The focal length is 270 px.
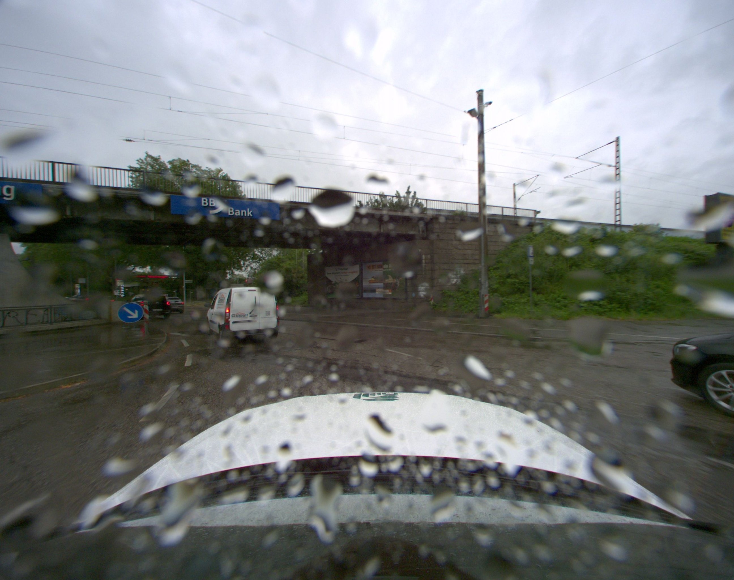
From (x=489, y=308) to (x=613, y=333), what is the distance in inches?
209

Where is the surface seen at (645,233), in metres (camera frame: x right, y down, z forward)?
(23.11, -4.60, 23.25)

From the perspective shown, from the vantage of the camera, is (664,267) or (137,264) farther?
(137,264)

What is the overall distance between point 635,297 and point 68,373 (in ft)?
69.4

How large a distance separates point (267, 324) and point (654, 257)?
20757 millimetres

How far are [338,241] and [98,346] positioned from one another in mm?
14979

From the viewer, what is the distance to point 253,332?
8.19 metres

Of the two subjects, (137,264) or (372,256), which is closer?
(372,256)

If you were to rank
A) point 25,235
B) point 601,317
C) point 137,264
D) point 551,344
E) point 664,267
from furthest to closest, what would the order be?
1. point 137,264
2. point 25,235
3. point 664,267
4. point 601,317
5. point 551,344

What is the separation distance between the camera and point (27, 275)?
12.9 m

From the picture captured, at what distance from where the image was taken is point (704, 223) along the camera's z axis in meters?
16.0

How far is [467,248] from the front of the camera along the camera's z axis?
1918 cm

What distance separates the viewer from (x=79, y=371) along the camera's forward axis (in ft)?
24.3

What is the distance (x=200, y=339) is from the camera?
9246 mm

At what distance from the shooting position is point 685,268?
14.6m

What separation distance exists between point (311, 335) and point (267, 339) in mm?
1762

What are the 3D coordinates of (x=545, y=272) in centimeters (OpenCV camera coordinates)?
(981, -91, 1552)

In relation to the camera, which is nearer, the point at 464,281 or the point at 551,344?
the point at 551,344

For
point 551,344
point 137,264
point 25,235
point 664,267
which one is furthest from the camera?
point 137,264

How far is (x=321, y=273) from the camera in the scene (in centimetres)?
2335

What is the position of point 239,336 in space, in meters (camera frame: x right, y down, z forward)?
(-3.85, 1.37, 8.01)

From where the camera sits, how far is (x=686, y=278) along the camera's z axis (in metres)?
14.3

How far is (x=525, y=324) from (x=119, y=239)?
2479 centimetres
